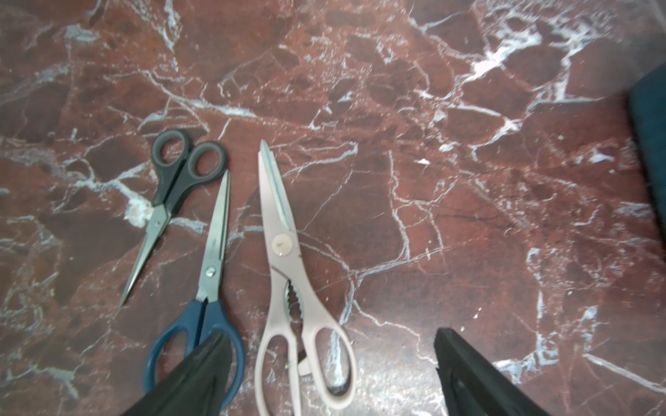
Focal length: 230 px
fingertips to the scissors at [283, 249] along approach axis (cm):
9
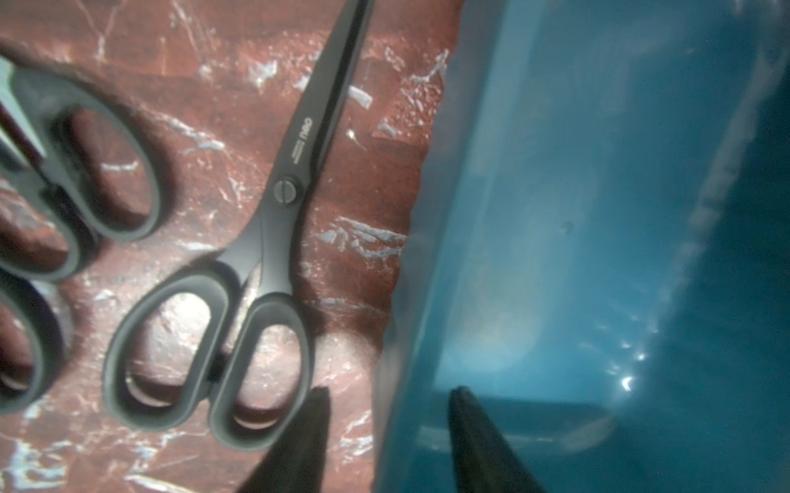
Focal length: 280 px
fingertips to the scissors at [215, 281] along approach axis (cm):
2
